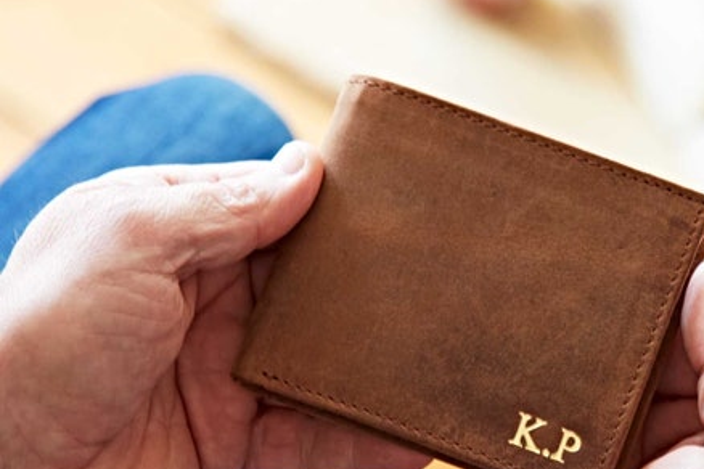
How wide is the bifold wallet located at <479, 293> where the fingers would close on it (cm)?
about 11.0 cm

